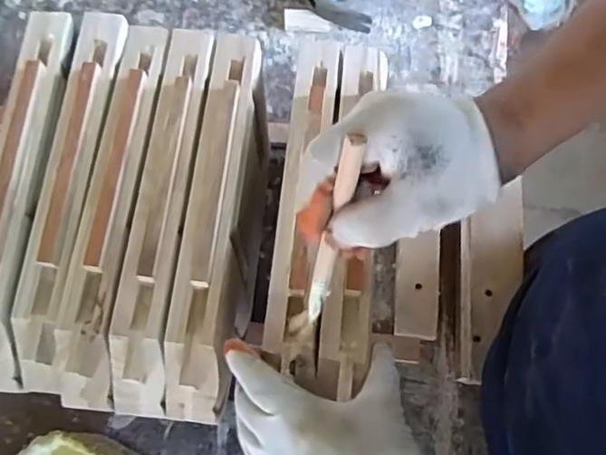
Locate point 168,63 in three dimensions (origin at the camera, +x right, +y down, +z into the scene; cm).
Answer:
(-11.6, -14.1, 50.8)

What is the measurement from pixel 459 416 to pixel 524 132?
0.362 m

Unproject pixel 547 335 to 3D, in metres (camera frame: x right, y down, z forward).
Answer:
(0.144, 0.064, 0.346)

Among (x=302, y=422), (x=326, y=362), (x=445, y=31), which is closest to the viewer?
(x=302, y=422)

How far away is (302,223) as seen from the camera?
0.335 meters

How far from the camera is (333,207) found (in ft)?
1.068

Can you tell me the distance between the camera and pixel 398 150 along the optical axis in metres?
0.311

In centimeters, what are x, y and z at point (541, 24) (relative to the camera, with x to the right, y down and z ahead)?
(54.8, -46.6, 135.6)

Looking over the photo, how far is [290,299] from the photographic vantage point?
428mm

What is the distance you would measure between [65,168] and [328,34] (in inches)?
15.74

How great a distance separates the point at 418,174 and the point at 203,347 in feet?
0.660

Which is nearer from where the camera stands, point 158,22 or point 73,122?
point 73,122

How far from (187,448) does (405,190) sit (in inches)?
15.93

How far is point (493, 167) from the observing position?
311 millimetres

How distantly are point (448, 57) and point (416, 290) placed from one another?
31.0cm

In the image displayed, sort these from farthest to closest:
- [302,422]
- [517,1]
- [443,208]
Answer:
1. [517,1]
2. [302,422]
3. [443,208]

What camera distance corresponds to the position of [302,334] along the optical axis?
1.351 feet

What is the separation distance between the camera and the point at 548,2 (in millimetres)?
1325

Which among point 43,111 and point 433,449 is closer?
point 43,111

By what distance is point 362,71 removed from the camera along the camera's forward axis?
50.2 centimetres

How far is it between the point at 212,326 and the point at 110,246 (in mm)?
98

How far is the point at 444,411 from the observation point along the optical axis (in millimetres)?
595

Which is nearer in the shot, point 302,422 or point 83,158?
point 302,422
